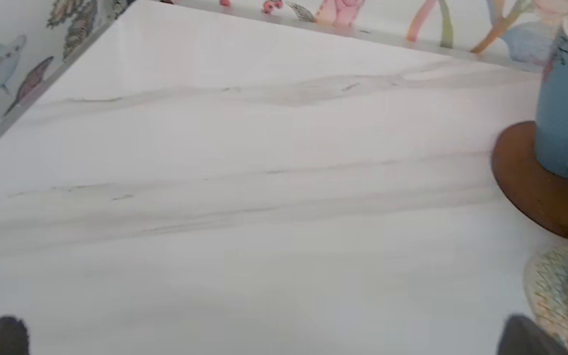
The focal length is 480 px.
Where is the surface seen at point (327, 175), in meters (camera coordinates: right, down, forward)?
(0.033, -0.005, 0.384)

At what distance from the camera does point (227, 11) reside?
58.2cm

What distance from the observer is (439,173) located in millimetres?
391

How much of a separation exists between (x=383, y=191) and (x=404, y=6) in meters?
0.246

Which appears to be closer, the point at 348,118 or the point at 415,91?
the point at 348,118

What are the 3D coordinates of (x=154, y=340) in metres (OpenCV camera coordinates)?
(-0.074, 0.083, 0.297)

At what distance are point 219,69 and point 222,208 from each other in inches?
6.27

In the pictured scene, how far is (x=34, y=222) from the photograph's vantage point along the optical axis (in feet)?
1.114

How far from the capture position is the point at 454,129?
1.394ft

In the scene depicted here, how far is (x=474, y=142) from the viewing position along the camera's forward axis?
0.418m

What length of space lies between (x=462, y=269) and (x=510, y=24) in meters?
0.298

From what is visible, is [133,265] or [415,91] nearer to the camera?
[133,265]

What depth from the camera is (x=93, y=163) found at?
1.235 ft

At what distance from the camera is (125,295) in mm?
312

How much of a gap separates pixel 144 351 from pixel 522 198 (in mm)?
272

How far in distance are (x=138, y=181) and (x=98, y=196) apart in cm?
3.0

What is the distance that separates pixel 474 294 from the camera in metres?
0.327

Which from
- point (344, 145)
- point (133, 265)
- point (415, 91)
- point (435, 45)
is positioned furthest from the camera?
point (435, 45)

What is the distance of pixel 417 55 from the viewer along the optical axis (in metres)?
0.495

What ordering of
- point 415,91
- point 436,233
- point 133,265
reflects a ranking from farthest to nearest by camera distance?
1. point 415,91
2. point 436,233
3. point 133,265

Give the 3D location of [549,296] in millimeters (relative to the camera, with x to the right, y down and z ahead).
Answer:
(161, 63, 322)

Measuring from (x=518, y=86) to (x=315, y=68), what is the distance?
19.6 cm
